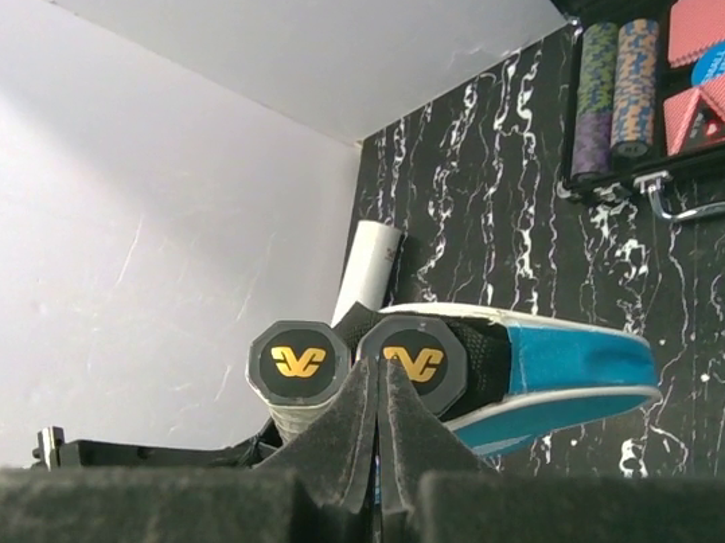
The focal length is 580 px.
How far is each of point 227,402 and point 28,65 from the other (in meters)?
0.55

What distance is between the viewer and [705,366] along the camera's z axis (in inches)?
18.19

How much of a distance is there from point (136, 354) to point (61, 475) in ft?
2.84

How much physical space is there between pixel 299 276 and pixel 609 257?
1.871 feet

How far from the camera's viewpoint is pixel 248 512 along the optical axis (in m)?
0.03

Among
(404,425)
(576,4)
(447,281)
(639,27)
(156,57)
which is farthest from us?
(156,57)

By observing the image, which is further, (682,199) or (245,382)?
(245,382)

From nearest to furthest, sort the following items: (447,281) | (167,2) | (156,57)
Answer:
1. (447,281)
2. (167,2)
3. (156,57)

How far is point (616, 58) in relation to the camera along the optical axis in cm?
59.3

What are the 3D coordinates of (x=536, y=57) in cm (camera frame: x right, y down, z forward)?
(22.4, -27.6, 75.0)

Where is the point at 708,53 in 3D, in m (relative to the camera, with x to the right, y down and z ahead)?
(0.314, -0.198, 0.519)

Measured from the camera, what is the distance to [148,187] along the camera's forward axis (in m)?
0.89

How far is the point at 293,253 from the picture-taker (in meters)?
1.01

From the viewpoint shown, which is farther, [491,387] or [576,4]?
[576,4]

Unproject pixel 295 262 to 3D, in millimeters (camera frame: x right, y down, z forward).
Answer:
(-115, -14, 1014)

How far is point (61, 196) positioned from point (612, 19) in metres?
0.73

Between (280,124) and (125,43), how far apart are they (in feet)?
0.88

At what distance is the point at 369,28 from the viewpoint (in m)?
0.81

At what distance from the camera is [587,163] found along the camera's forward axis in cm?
57.3

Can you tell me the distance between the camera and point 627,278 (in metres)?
0.55

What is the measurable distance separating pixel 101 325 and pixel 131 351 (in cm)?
5.4

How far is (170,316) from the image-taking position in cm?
87.5

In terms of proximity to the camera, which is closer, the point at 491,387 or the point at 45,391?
the point at 491,387
